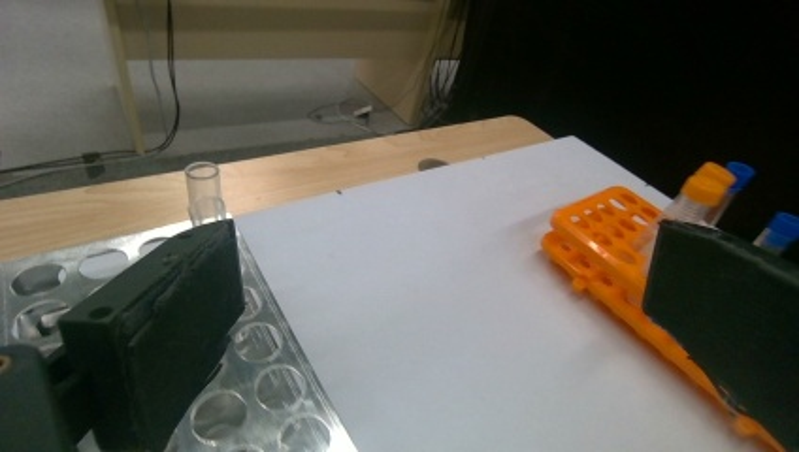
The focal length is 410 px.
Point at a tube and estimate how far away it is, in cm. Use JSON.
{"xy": [202, 194], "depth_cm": 19.5}
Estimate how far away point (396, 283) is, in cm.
31.8
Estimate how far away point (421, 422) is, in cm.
23.9
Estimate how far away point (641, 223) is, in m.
0.370
